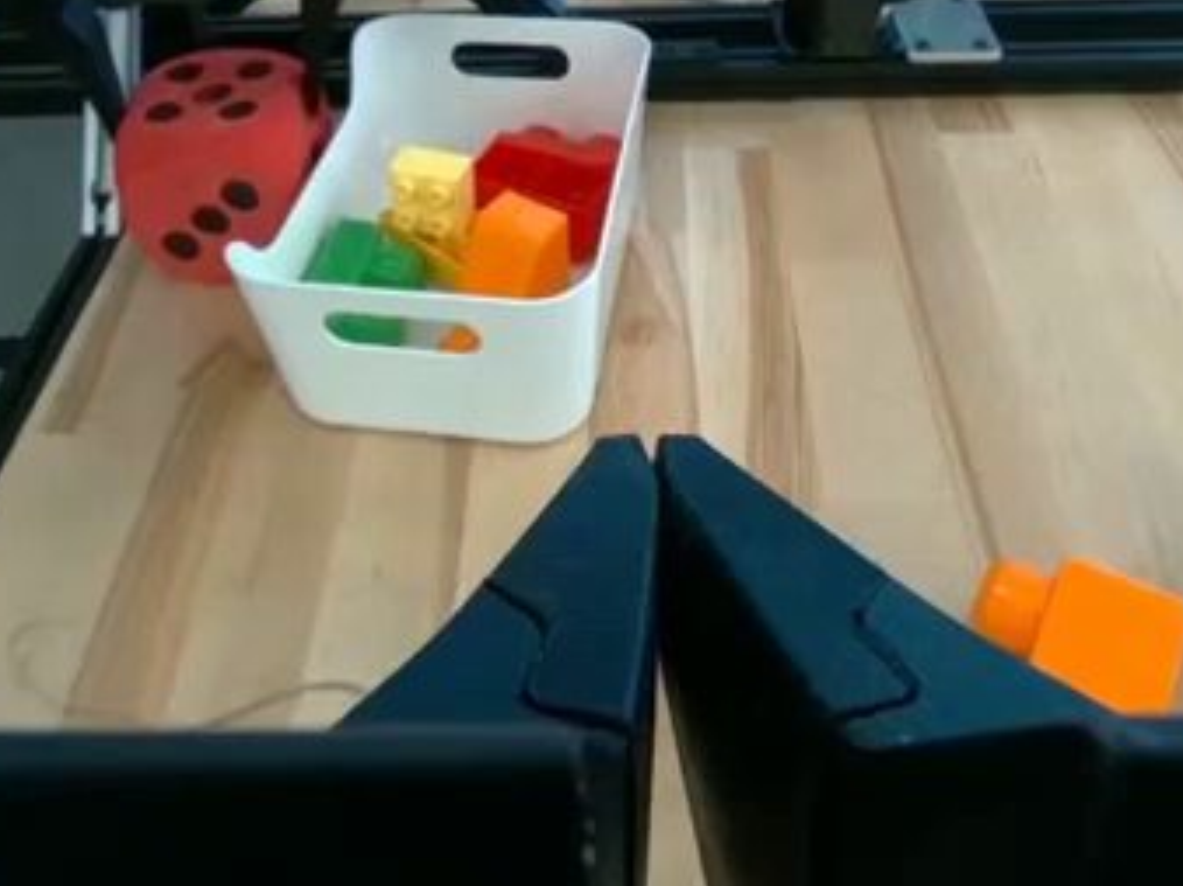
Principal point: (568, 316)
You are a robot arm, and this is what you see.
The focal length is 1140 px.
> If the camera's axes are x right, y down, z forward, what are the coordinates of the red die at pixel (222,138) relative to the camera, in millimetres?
(-137, -68, 466)
